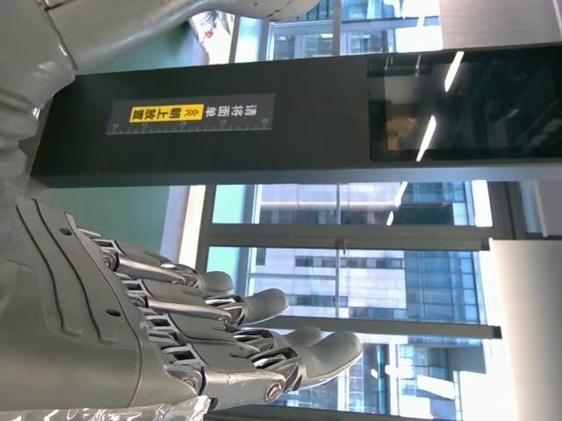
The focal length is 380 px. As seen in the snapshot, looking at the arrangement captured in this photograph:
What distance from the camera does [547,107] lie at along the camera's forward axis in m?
0.391

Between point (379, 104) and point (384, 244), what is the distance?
1990 mm

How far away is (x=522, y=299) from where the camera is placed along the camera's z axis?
79.69 inches

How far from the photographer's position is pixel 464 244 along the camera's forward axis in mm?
2231

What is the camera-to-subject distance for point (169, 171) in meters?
0.427

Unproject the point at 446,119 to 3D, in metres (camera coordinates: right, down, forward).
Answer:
(0.175, -0.096, 0.404)

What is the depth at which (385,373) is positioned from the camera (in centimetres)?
209.5

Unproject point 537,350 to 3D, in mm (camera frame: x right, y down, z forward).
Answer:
(1301, 711, 1918)

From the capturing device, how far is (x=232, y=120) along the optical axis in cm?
43.6

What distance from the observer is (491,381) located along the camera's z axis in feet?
6.574

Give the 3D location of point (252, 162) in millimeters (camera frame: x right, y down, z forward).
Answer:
(-31, -52, 416)

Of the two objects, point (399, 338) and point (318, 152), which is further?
point (399, 338)

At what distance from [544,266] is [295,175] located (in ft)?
7.265

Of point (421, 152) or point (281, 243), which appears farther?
point (281, 243)

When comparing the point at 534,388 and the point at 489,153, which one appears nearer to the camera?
the point at 489,153

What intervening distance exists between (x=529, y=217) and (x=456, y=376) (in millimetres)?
1008

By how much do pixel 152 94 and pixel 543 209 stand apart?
2419mm

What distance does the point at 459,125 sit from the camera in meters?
0.400

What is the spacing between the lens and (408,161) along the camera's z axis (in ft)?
1.294

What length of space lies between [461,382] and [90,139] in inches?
87.34

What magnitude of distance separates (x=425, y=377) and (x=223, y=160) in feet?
6.841
